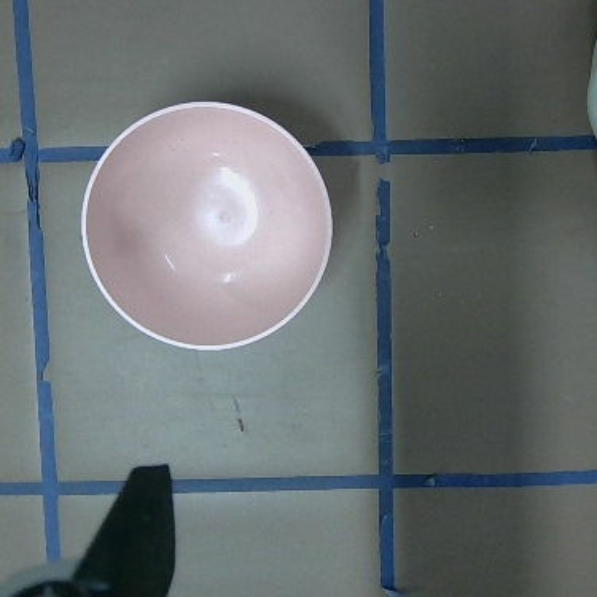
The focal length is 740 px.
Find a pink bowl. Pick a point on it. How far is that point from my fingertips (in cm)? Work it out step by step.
Where the fingertips would meet: at (392, 482), depth ≈ 16.0 cm
Pink bowl: at (206, 226), depth ≈ 50.2 cm
Forward = object depth − fingertip depth = 50.2 − 16.0 = 34.2 cm
Right of the fingertips ≈ -10.0 cm
Down from the fingertips ≈ -5.1 cm
Total distance = √(forward² + right² + down²) = √(34.2² + (-10.0)² + (-5.1)²) = 36.0 cm
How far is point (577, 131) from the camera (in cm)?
50.5
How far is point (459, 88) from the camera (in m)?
0.50
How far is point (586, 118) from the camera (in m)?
0.50
